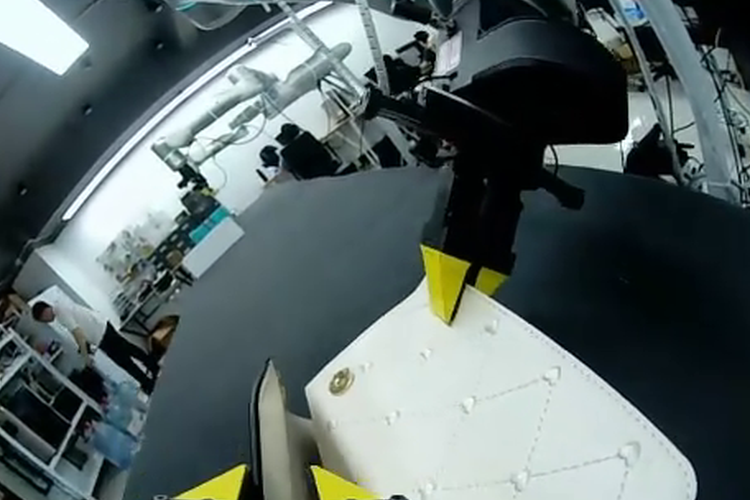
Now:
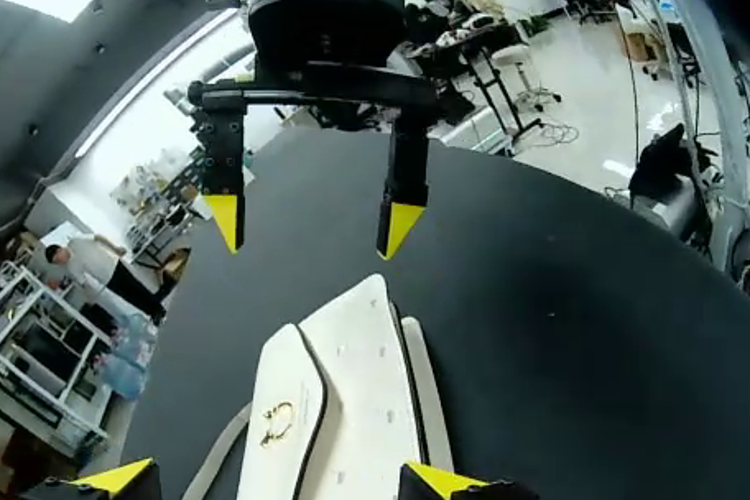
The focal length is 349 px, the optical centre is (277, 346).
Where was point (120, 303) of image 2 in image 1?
[111, 368]
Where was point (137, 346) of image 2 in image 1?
[128, 414]
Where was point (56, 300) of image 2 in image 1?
[44, 365]
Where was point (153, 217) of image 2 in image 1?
[140, 284]
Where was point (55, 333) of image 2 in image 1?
[43, 398]
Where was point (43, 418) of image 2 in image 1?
[33, 484]
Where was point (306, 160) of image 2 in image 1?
[300, 207]
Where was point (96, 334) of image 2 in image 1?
[85, 401]
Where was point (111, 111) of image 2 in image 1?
[97, 173]
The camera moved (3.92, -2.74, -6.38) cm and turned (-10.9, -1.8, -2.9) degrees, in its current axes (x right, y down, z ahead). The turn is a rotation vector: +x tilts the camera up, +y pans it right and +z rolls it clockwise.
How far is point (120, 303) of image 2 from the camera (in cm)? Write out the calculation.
Match in image 1: (111, 368)
Lens distortion: too large to triangulate
Estimated depth ~ 437.2 cm
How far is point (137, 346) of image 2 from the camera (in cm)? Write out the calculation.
Match in image 1: (128, 414)
Lens distortion: too large to triangulate
Estimated depth ~ 354.7 cm
